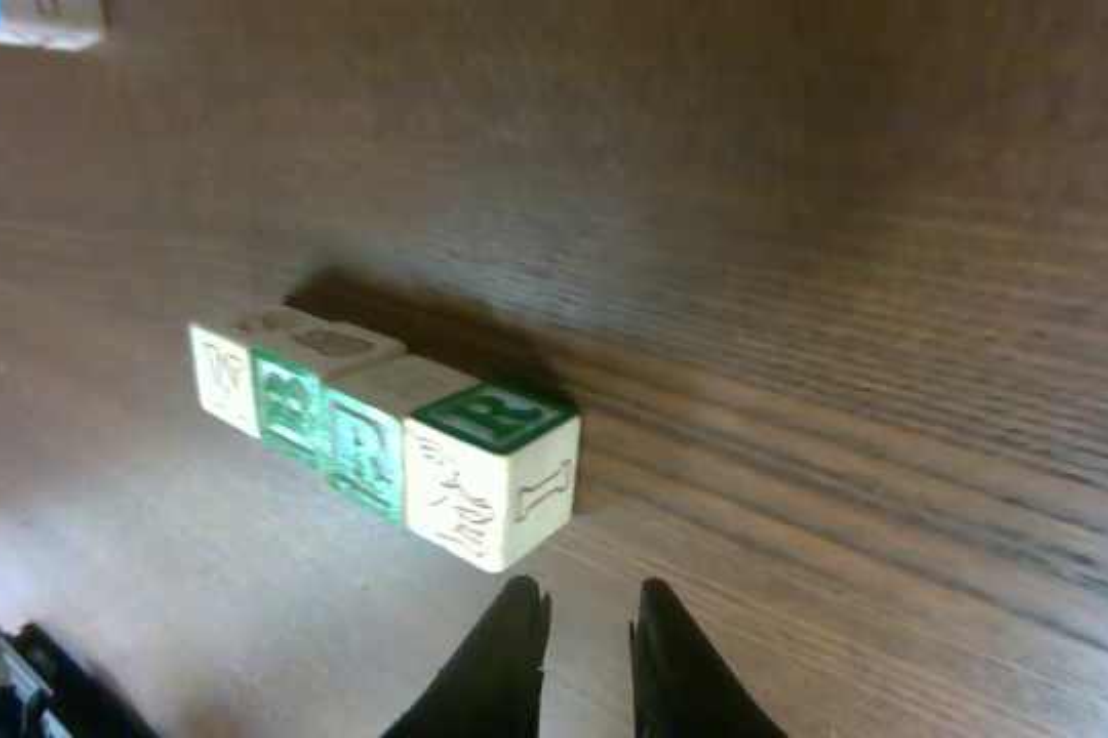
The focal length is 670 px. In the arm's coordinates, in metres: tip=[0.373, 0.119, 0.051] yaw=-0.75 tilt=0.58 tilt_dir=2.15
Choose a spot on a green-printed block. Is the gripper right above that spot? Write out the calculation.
Green-printed block: pixel (493, 417)
Going straight down, the gripper lands at: (736, 460)
Gap right in the picture ≈ -0.051 m
Gap up in the picture ≈ 0.005 m
Picture right, in the arm's axes = (cos(yaw), sin(yaw)) = (cos(-0.75), sin(-0.75)) = (0.732, -0.682)
Picture up, in the arm's axes = (-sin(yaw), cos(yaw)) = (0.682, 0.732)
Move = gap right × picture right + gap up × picture up = -0.051 × (0.732, -0.682) + 0.005 × (0.682, 0.732) = (-0.034, 0.038) m
New position = tip + move = (0.373, 0.119) + (-0.034, 0.038) = (0.339, 0.157) m
Distance to move = √((-0.034)² + 0.038²) = 0.051 m
Lined up (within 0.02 m)? 0.051 ≥ 0.02, so no
